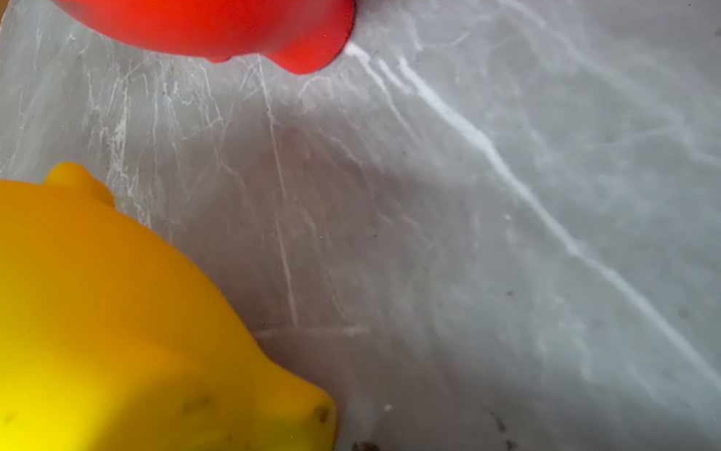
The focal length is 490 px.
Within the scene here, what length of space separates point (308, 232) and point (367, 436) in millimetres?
47

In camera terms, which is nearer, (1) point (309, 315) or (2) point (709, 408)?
(2) point (709, 408)

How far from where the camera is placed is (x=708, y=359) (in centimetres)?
8.0

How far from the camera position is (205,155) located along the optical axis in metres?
0.161

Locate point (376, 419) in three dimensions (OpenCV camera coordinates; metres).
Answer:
(0.002, 0.037, 0.105)

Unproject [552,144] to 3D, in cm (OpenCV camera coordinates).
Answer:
(3.4, -1.4, 9.8)

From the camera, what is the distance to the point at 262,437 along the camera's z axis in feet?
0.288

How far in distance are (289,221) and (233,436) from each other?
0.062 meters

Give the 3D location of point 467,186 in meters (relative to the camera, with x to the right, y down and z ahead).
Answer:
(0.020, -0.008, 0.106)

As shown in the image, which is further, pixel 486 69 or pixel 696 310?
pixel 486 69

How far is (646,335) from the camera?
0.084 m

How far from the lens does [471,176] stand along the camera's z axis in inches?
4.15

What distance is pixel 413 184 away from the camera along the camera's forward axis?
11.3 cm

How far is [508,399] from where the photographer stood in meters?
0.093

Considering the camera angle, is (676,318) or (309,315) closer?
(676,318)

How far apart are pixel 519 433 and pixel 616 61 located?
6.3cm

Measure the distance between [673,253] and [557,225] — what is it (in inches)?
0.65

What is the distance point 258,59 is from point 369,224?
72 millimetres

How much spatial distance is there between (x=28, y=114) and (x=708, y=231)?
13.77 inches

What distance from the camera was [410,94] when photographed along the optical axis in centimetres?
11.8

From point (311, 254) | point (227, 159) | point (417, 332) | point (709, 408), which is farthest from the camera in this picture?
point (227, 159)

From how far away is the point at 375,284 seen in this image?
112 mm

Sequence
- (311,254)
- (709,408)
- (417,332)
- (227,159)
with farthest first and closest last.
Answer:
(227,159)
(311,254)
(417,332)
(709,408)
